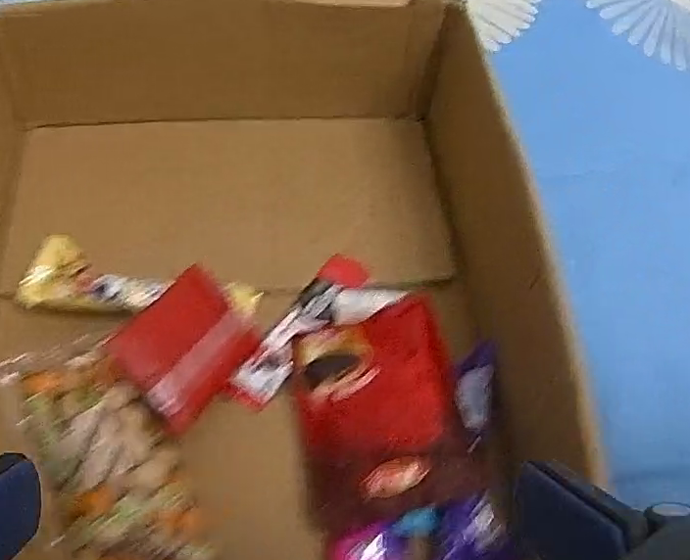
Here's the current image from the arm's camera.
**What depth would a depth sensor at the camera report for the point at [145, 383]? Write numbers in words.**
Thirty-three centimetres

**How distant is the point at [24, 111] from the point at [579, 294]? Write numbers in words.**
Thirty-eight centimetres

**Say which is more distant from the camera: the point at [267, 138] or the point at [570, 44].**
The point at [570, 44]

